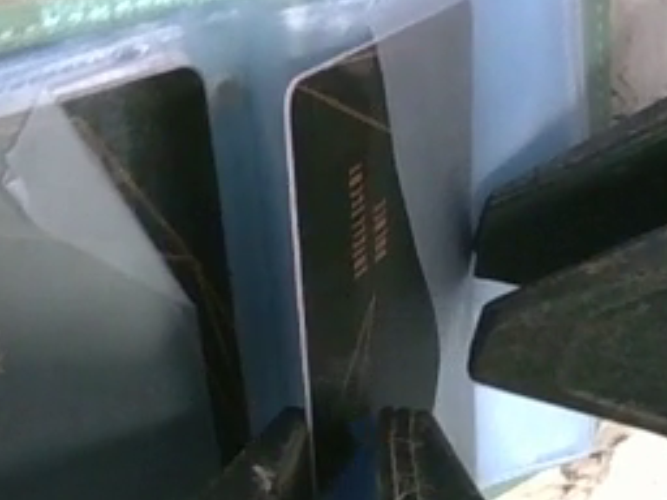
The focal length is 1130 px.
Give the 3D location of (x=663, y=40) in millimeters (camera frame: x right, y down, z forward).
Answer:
(62, -39, 208)

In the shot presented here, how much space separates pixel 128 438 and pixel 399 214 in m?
0.05

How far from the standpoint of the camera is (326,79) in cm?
14.3

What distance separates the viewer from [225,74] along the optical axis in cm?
13.7

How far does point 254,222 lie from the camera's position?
0.474 ft

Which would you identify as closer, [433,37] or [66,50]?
[66,50]

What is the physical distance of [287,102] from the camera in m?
0.14

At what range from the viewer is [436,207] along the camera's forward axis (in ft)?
0.55

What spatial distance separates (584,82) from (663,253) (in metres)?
0.06

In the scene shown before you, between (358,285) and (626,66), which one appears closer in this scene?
(358,285)

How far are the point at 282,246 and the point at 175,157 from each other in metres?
0.02

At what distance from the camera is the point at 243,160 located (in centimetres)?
14.1

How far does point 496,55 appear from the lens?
172 mm

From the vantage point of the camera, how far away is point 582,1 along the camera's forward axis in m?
0.19

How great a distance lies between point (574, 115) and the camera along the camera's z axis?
0.19 meters

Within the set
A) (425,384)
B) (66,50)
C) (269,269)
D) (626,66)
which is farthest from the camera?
(626,66)

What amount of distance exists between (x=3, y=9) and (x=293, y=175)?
0.123 ft

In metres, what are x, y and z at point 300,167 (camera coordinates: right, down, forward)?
(-0.004, -0.010, 0.139)

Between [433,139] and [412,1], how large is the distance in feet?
0.07

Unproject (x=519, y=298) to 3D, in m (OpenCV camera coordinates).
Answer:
(0.025, 0.006, 0.148)

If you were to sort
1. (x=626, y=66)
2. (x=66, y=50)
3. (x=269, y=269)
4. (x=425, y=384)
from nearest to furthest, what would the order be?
1. (x=66, y=50)
2. (x=269, y=269)
3. (x=425, y=384)
4. (x=626, y=66)

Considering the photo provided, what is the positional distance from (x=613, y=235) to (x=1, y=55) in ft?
0.31
